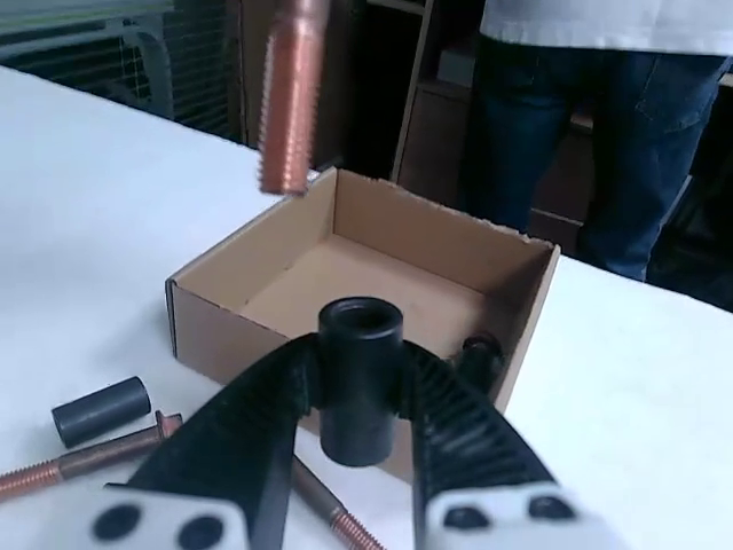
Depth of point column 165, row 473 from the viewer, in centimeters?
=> It's about 9 centimeters away.
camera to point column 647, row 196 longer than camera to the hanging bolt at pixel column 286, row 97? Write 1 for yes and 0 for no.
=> 1
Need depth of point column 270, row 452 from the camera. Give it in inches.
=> It's roughly 4 inches from the lens.
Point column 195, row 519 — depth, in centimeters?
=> Close to 8 centimeters.
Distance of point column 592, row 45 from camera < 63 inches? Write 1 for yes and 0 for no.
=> 1
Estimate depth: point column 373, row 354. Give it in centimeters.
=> Around 13 centimeters.
